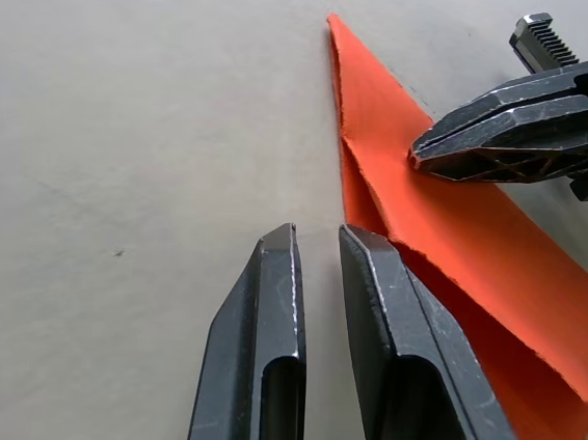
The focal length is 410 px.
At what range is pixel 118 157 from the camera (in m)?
0.101

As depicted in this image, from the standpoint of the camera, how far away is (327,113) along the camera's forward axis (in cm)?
13.6

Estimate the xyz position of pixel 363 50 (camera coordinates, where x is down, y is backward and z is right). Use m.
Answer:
(-0.063, -0.151, 0.026)

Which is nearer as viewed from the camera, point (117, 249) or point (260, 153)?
point (117, 249)

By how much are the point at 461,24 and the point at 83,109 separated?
0.598ft

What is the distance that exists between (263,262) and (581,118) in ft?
0.372

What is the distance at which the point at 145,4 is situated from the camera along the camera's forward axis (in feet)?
0.415

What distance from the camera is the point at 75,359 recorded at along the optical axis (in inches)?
3.17

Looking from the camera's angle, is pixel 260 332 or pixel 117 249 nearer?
pixel 260 332

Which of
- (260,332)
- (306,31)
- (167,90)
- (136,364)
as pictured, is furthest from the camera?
(306,31)

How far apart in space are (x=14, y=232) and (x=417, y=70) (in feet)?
0.496

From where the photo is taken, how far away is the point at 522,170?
0.132 metres

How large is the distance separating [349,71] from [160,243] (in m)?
0.090

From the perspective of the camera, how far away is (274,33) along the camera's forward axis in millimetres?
143

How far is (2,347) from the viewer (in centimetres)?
7.7

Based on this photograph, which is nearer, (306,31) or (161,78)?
(161,78)

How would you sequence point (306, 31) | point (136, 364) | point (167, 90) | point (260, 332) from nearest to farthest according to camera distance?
point (260, 332) < point (136, 364) < point (167, 90) < point (306, 31)

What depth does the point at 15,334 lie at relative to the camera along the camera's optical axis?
0.079 meters

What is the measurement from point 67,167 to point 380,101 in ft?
0.332

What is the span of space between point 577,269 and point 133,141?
0.160 m

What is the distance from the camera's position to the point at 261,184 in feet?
0.376

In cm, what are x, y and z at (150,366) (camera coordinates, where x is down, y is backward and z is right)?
(3.1, -8.5, -3.0)

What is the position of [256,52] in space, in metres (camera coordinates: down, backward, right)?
(-0.056, -0.135, -0.013)
